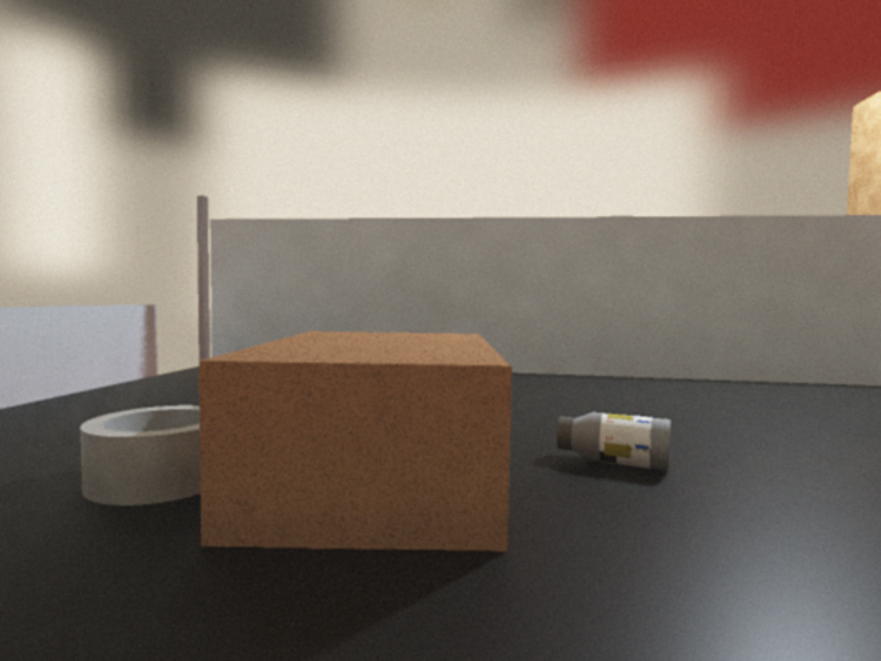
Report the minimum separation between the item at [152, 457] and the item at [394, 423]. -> Around 0.030 m.
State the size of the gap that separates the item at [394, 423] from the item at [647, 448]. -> Around 0.067 m.
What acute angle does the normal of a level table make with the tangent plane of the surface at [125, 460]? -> Around 0°.
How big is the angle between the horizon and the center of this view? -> Around 4°.
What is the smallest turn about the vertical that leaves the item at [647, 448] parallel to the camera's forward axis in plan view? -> Around 67°.
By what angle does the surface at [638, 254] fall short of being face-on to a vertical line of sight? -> Around 90°.
